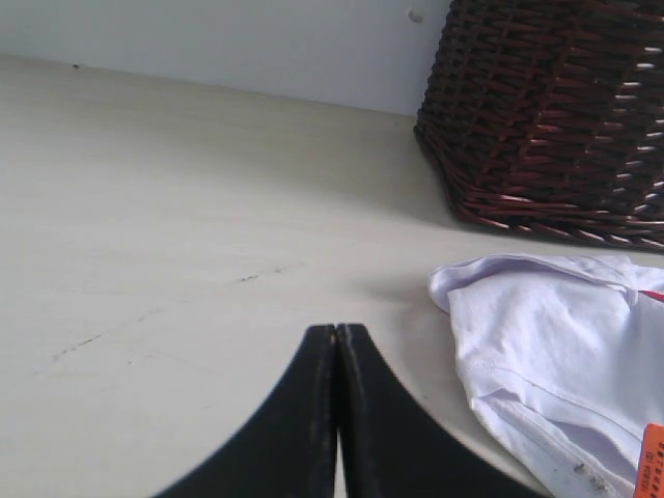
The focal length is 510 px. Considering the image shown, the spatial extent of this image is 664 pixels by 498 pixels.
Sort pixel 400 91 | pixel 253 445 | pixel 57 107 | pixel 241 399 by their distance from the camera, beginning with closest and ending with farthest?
pixel 253 445 → pixel 241 399 → pixel 57 107 → pixel 400 91

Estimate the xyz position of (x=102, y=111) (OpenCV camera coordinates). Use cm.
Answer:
(-24.5, -12.3, 55.3)

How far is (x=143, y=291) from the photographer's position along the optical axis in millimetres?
353

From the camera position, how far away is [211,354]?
320mm

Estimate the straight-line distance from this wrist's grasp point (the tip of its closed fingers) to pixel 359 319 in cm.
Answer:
25.2

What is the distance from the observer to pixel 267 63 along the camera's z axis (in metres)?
0.660

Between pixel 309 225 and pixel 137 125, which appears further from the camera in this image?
pixel 137 125

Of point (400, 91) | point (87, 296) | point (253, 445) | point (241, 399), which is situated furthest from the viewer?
point (400, 91)

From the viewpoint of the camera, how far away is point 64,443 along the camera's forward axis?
0.853 feet

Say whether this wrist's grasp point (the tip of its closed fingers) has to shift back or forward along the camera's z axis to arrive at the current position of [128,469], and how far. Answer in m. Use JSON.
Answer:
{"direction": "forward", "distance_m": 0.136}

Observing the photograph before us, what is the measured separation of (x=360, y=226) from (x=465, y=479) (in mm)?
408

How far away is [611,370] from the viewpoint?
1.171 ft

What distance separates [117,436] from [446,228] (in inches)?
13.11

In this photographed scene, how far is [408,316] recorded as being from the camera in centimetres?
38.0

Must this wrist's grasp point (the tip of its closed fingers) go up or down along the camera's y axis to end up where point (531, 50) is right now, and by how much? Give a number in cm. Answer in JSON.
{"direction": "up", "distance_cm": 17.3}

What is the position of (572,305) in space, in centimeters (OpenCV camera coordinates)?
(17.7, 5.8, 37.8)

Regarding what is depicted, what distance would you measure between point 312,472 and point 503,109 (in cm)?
43.1

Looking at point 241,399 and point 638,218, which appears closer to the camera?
point 241,399

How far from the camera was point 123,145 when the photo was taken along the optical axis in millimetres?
504

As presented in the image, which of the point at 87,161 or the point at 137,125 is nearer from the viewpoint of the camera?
the point at 87,161

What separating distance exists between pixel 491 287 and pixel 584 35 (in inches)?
7.85

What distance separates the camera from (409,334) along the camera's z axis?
0.365 metres

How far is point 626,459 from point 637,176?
262 millimetres

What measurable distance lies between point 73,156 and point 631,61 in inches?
18.69

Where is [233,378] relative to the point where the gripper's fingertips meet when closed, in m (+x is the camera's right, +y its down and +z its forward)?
(-0.060, 0.060, 0.189)

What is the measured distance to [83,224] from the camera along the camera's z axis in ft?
1.305

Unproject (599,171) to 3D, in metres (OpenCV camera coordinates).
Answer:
(0.237, -0.048, 0.455)
